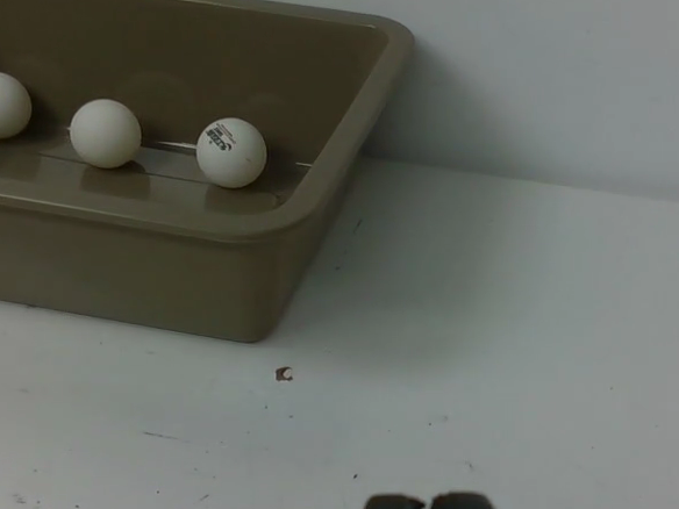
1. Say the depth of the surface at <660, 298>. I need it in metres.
Close to 0.543 metres.
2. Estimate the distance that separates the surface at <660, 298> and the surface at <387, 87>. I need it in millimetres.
179 millimetres
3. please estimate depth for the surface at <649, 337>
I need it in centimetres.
It's roughly 51.8 centimetres from the lens.
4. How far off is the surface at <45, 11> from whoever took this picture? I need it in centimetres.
Around 65.7 centimetres.
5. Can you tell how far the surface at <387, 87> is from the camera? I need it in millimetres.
539 millimetres from the camera.
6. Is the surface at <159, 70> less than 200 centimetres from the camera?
Yep.
